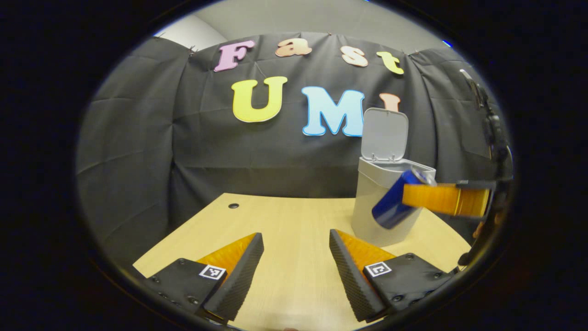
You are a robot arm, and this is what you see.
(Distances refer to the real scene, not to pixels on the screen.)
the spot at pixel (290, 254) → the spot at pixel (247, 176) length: 56.8 centimeters
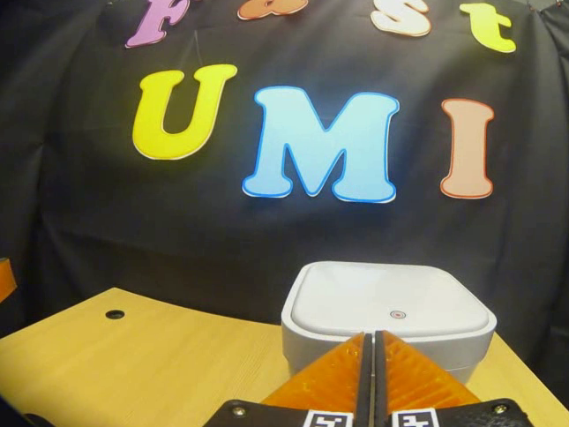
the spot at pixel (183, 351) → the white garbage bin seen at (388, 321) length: 49.5 centimeters
